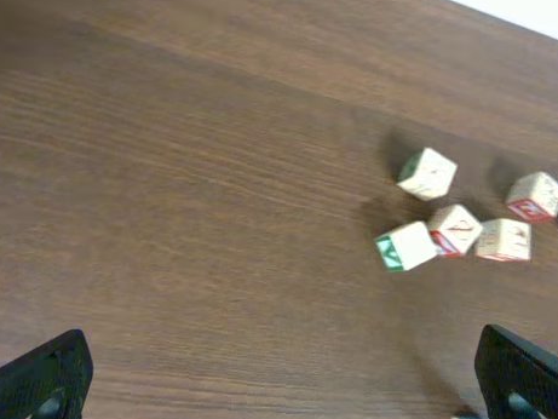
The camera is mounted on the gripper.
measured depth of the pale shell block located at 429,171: 0.321 meters
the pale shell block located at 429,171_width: 0.039 meters
